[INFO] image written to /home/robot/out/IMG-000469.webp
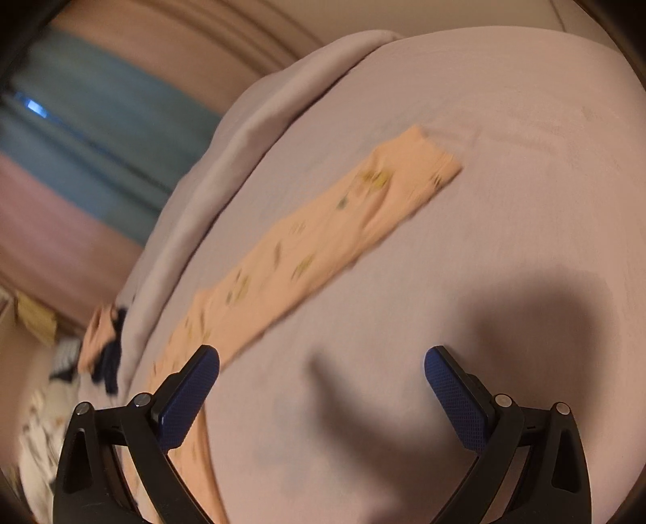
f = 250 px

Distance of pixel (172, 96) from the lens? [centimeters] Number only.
71.0
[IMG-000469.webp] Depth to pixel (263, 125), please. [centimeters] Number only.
37.8
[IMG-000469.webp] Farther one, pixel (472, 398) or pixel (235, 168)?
pixel (235, 168)
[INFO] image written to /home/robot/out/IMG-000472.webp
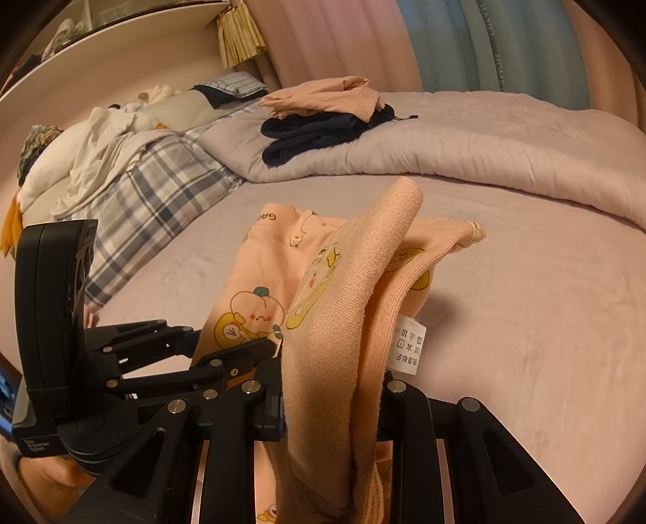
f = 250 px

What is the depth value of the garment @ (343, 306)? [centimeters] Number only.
6.9
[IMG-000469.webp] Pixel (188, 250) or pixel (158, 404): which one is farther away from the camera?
pixel (188, 250)
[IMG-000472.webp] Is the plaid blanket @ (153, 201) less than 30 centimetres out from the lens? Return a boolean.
false
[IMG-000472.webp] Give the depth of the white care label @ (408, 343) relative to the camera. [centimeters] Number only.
10.4
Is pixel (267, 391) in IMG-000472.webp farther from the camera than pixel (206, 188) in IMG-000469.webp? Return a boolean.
false
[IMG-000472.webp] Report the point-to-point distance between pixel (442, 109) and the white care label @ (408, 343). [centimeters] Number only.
69.1
